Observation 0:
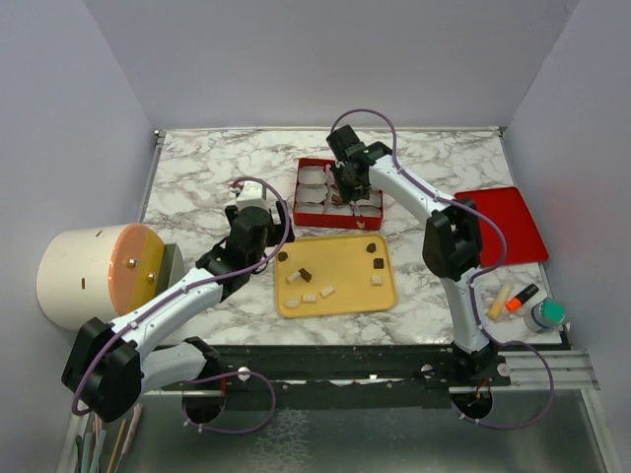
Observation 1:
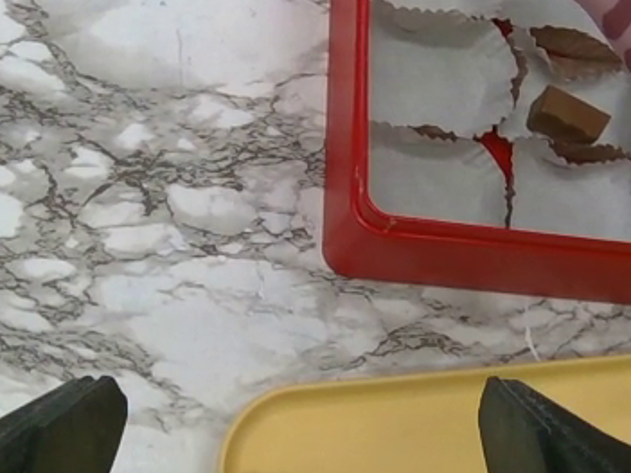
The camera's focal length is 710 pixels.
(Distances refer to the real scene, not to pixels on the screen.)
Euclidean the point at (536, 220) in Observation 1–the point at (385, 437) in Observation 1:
132 millimeters
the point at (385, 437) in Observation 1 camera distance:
294 millimeters
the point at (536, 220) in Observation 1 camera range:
345 millimeters
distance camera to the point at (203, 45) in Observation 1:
349 millimeters
